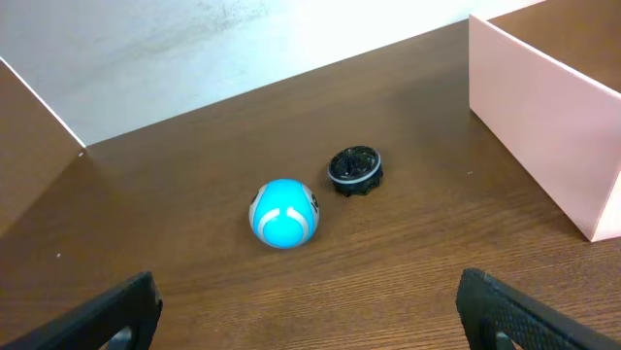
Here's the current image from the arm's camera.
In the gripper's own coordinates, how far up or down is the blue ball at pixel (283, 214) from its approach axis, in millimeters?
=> Move the gripper 66 mm down.
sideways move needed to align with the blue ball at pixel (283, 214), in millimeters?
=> 21 mm to the left, roughly.
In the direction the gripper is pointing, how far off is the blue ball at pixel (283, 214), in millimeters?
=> 140 mm or so.
